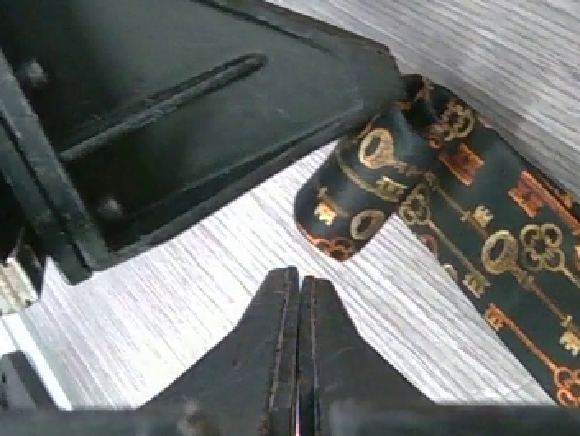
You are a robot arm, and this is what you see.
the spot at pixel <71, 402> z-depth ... 36.1 cm.
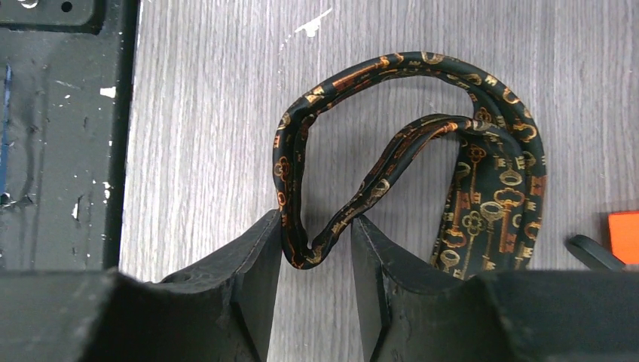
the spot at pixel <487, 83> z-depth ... 13.8 cm.
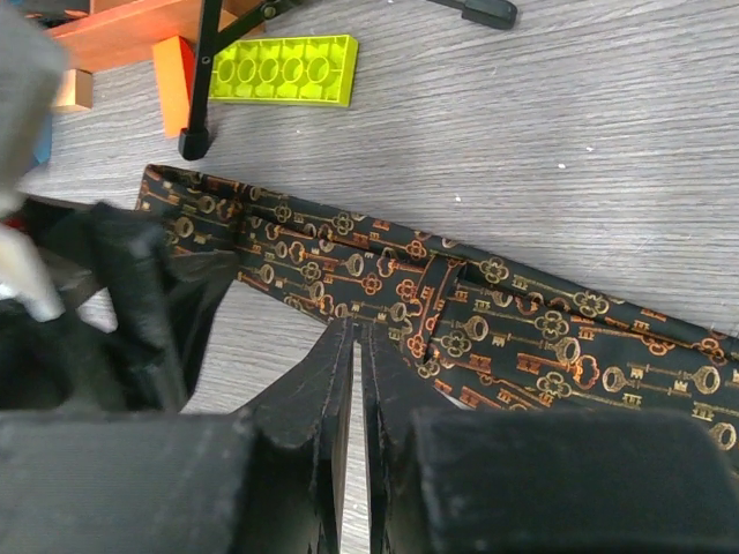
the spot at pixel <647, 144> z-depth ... 18.7 cm.
